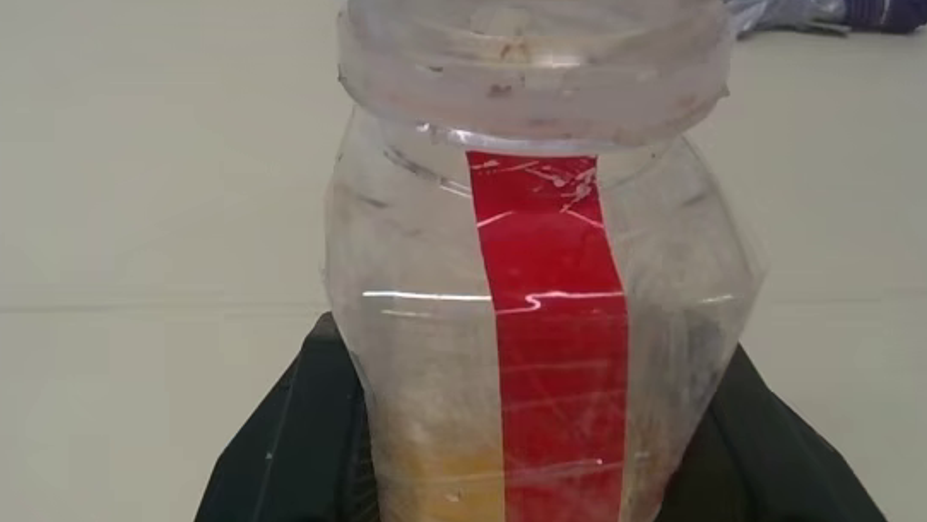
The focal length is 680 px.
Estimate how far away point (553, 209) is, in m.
0.07
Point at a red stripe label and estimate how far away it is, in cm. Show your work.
Pixel: (555, 284)
Edge pixels: (501, 410), (624, 402)
Span in pixels = sqrt((624 - 501)^2 + (410 - 402)^2) = 123 px
Physical span ≈ 1.1 cm
Depth = focal length * physical span / span in pixels = 680 * 1.1 / 123 = 6.1 cm
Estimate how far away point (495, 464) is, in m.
0.06
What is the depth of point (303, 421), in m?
0.06
